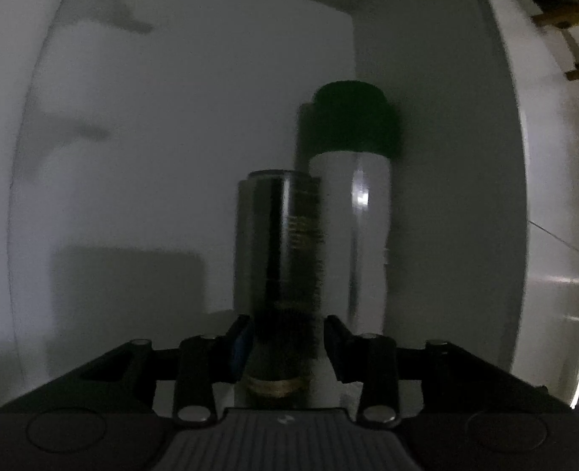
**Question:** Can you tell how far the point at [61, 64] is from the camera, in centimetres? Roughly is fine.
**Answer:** 13 cm

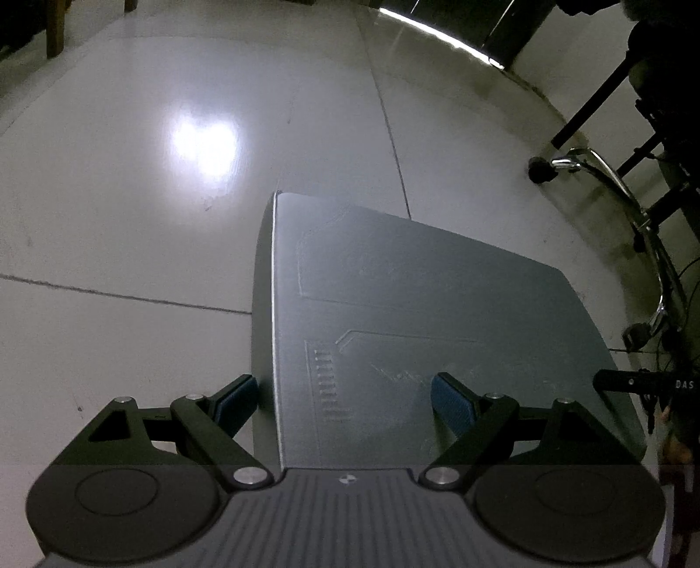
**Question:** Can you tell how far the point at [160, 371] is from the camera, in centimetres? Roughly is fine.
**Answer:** 20 cm

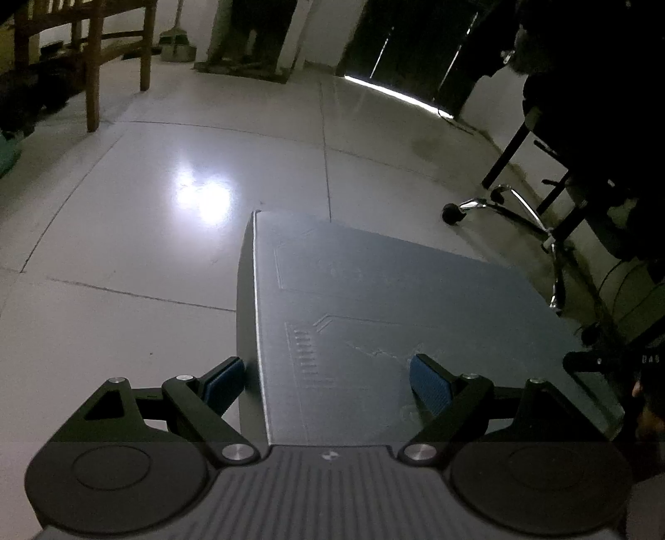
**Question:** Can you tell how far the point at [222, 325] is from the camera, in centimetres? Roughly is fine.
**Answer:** 44 cm

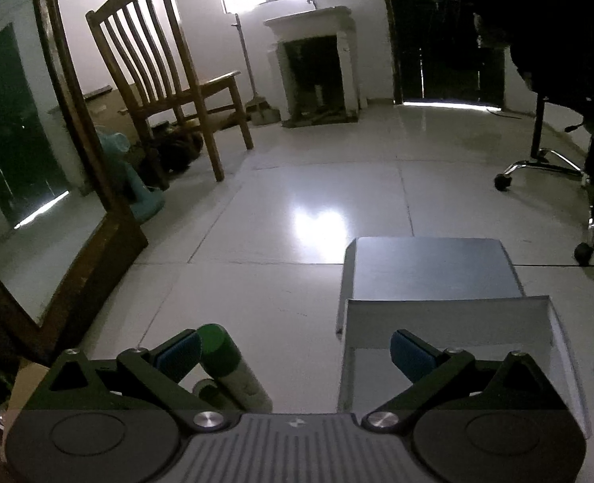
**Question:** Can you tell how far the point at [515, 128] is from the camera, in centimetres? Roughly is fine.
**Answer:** 128 cm

